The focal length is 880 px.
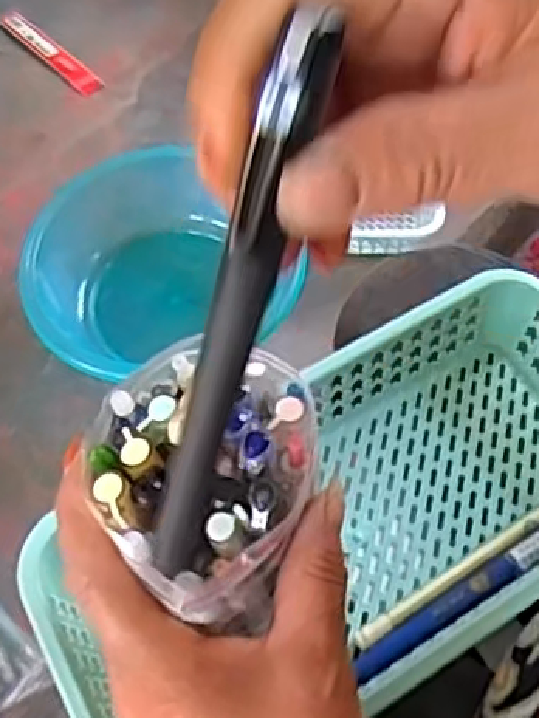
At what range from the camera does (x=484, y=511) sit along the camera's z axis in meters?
0.414

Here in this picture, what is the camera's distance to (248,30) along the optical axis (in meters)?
0.155

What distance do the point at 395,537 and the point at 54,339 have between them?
0.365 m

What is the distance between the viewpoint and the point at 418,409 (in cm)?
44.0

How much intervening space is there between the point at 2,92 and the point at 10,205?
168 mm

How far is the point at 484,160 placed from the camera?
6.41 inches

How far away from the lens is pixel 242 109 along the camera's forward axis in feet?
0.524

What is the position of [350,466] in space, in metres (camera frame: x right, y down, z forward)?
(0.039, 0.050, 0.426)

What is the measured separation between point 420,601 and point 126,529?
173 millimetres

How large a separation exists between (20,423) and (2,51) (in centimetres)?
46.3

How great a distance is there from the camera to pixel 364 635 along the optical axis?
1.258 ft

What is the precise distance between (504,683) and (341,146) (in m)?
0.243

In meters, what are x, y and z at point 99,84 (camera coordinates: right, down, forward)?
(-0.182, -0.294, 0.923)

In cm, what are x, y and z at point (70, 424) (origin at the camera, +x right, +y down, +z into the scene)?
(-16.5, 5.3, 74.6)

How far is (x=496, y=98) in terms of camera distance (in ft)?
0.526

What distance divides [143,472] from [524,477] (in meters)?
0.220

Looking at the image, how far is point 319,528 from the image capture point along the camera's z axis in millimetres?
290

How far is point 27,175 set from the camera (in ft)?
2.859
